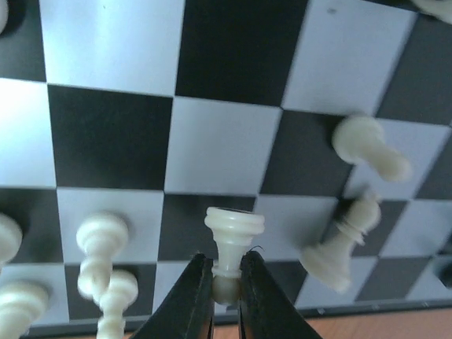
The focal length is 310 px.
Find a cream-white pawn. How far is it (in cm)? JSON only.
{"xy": [234, 227], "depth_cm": 8.3}
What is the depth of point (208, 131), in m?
0.090
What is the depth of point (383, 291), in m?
0.151
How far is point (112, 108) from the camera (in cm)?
8.2
